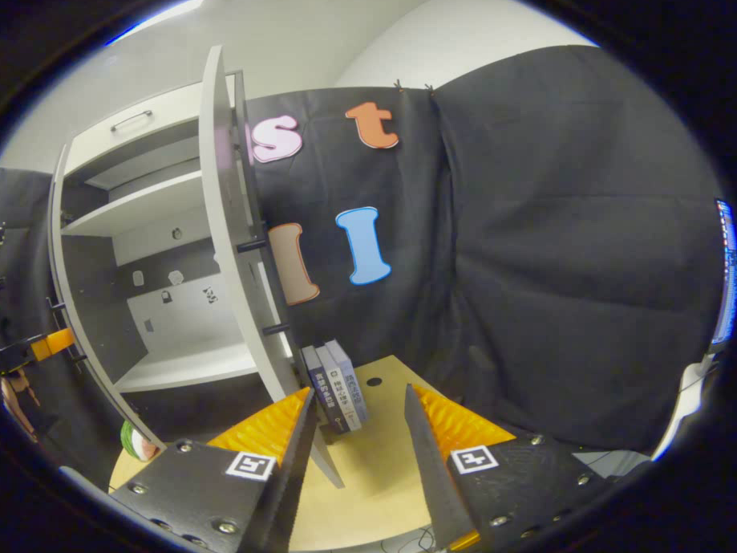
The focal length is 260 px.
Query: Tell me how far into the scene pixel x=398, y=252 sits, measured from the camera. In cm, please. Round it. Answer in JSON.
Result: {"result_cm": 92}
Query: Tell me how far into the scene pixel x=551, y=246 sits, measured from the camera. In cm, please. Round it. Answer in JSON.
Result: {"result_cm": 58}
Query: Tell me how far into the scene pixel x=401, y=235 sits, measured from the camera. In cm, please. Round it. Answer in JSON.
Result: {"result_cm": 92}
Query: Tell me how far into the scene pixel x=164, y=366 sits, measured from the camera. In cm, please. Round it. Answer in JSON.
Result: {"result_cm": 43}
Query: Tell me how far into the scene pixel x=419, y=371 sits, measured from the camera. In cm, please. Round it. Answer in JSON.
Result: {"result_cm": 106}
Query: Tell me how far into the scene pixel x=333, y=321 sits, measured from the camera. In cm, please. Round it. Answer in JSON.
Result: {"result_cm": 89}
